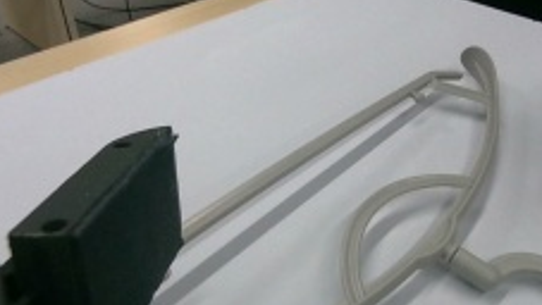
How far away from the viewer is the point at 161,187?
9.2cm

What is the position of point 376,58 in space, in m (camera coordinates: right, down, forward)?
(0.098, -0.088, 0.472)

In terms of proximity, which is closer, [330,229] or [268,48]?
[330,229]

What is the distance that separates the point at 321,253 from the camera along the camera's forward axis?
0.293m

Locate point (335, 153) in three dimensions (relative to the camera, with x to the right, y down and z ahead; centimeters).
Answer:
(4.6, 0.1, 36.4)

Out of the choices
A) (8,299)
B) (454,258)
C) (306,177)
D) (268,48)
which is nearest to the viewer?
(8,299)

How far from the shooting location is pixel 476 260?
26.2 centimetres

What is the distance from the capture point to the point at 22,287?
2.82 inches

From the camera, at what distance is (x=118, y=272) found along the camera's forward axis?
7.9 centimetres

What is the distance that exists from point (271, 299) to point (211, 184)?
9.8cm

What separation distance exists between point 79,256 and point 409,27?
1.655ft

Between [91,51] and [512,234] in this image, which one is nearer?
[512,234]

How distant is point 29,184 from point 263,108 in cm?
16.9

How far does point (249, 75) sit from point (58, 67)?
0.192 metres

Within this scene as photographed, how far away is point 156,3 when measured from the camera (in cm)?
218.6

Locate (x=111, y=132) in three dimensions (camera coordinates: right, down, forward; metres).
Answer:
(-0.115, -0.015, 0.392)

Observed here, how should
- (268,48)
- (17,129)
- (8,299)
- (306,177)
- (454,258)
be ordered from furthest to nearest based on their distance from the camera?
(268,48) → (17,129) → (306,177) → (454,258) → (8,299)

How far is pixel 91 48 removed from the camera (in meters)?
0.545

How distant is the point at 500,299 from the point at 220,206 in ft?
0.510

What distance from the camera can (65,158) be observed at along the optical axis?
0.368 m

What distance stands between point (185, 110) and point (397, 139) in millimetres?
164

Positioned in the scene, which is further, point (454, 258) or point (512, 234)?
point (512, 234)

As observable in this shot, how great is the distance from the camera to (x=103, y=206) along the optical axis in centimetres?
7.5
